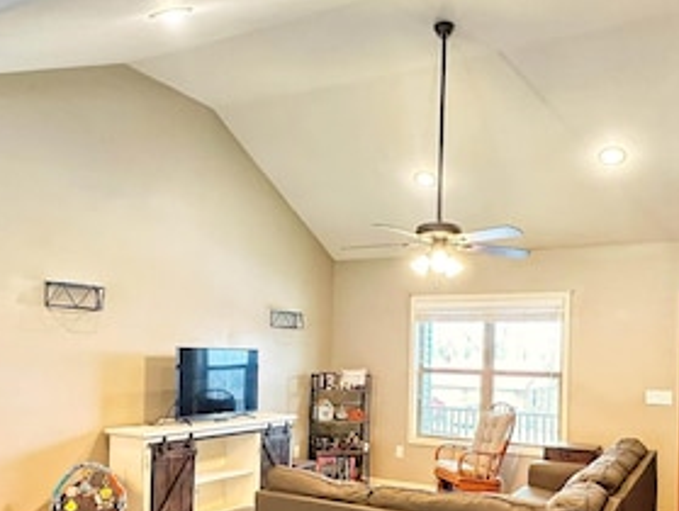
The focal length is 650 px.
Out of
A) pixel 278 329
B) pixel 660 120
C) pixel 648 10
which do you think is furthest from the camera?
pixel 278 329

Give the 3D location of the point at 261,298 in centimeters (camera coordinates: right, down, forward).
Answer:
(-70, 45, 613)

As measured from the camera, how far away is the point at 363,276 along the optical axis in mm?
7064

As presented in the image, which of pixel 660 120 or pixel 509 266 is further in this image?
pixel 509 266

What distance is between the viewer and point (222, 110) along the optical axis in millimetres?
5758

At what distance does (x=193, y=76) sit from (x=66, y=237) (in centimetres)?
150

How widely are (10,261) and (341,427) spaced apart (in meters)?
3.44

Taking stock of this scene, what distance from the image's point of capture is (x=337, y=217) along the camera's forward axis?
654 centimetres

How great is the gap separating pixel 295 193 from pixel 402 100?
174 cm

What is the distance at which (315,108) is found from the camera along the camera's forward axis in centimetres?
540

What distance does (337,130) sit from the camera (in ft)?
18.2

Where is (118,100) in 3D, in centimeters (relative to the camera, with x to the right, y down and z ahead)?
(-153, -104, 492)

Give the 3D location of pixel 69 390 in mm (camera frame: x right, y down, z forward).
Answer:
(-1788, 941, 4402)

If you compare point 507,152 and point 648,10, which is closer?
point 648,10

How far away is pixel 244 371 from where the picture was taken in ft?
18.0

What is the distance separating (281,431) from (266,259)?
5.42 ft

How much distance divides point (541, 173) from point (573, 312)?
1.40 meters

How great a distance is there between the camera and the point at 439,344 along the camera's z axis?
657cm

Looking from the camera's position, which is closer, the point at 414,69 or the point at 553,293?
the point at 414,69

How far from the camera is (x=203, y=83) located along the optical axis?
5203 mm

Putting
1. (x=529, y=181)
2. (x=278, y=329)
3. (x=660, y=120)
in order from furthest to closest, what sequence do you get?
(x=278, y=329) > (x=529, y=181) > (x=660, y=120)

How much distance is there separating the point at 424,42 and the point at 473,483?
3.36m

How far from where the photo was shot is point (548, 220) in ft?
18.6
